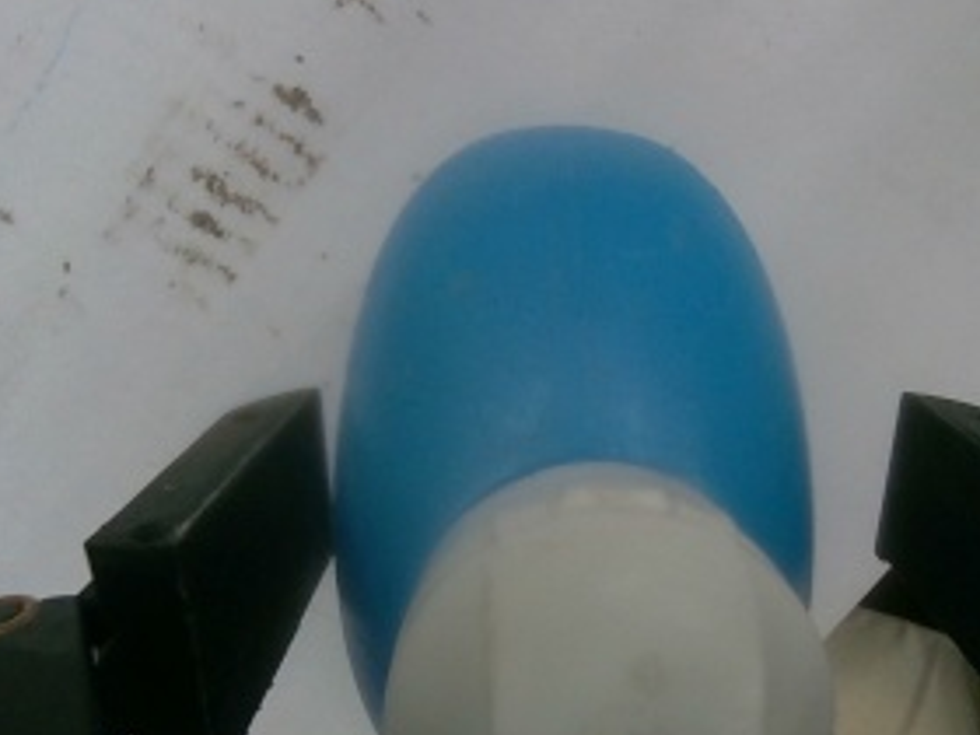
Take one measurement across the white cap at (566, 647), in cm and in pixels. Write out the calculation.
Actual span ≈ 2.4 cm
Endpoints: (397, 647), (820, 647)
Apparent span = 820 − 397 = 423 px
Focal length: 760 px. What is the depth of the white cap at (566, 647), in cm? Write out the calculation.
Distance = focal length × actual span ÷ apparent span = 760 × 2.4 ÷ 423 = 4.3 cm
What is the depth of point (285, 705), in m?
0.255
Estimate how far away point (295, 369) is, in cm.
23.5
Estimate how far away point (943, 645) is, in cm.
44.2
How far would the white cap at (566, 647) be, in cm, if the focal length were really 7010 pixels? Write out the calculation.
Distance = focal length × actual span ÷ apparent span = 7010 × 2.4 ÷ 423 = 39.8 cm
